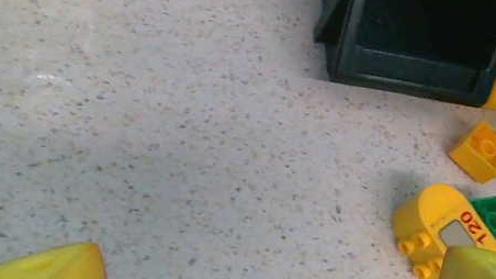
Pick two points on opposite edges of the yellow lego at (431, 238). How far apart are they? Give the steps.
Physical span ≈ 4.9 cm
Edges: (406, 255), (475, 212)
Span in pixels = √((475 - 406)² + (255 - 212)²) = 81 px
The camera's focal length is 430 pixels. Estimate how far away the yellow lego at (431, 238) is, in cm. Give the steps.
Depth = focal length · physical span / span in pixels = 430 · 4.9 / 81 = 26.0 cm
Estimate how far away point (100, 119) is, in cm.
25.4
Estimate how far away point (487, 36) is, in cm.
30.3
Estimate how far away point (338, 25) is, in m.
0.308
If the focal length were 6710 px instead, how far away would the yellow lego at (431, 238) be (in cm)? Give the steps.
Depth = focal length · physical span / span in pixels = 6710 · 4.9 / 81 = 405.9 cm
